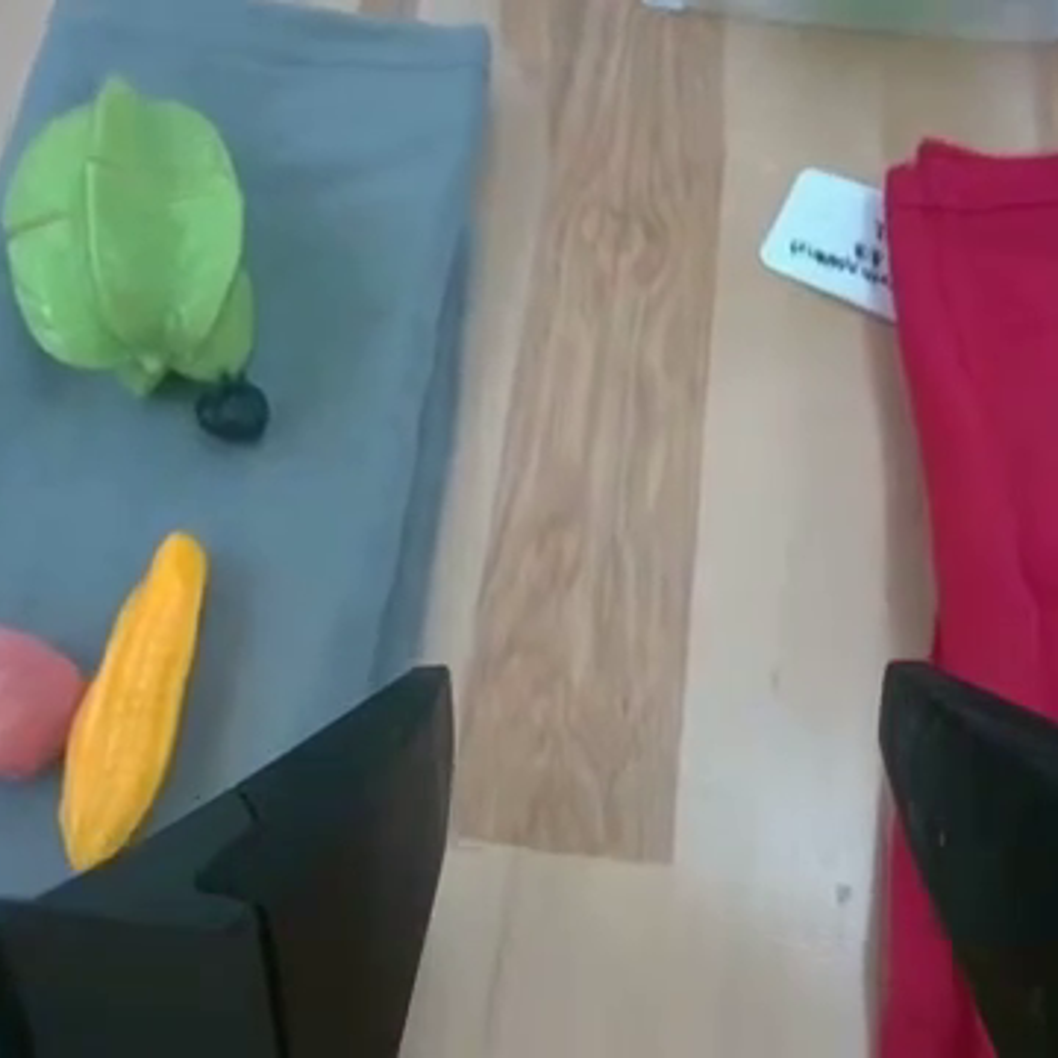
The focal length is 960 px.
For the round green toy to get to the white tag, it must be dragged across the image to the right.
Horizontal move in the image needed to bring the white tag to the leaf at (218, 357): left.
